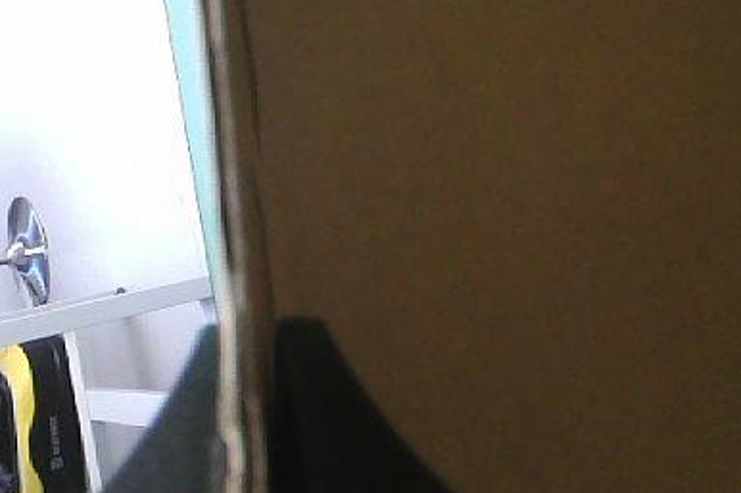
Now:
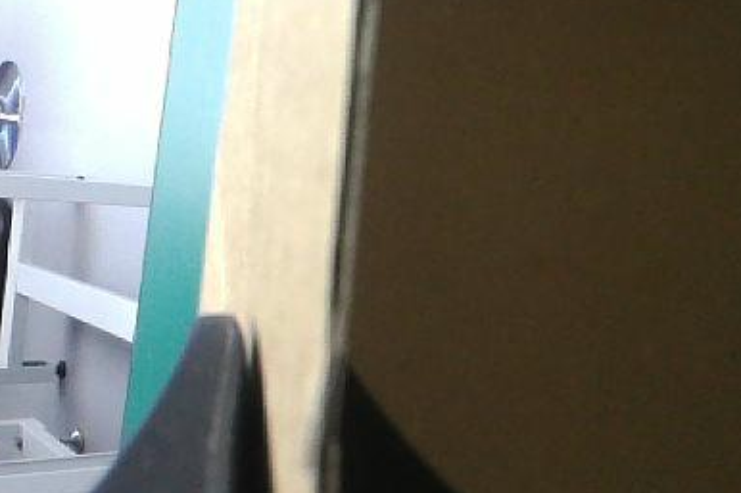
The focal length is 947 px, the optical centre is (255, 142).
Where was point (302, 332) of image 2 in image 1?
moved
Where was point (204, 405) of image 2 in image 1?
on the gripper
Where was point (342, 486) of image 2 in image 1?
on the gripper
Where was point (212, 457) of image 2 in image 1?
on the gripper
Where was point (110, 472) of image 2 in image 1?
on the gripper
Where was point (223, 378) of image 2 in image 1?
on the gripper
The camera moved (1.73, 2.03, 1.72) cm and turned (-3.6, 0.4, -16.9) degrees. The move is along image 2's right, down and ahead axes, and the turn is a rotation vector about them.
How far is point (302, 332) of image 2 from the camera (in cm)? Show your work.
Same point in image 1: it moved, so can't triangulate
Depth ~ 8.5 cm
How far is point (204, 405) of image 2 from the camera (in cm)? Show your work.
Same point in image 1: it moves with the camera, so can't triangulate
Depth ~ 9.3 cm
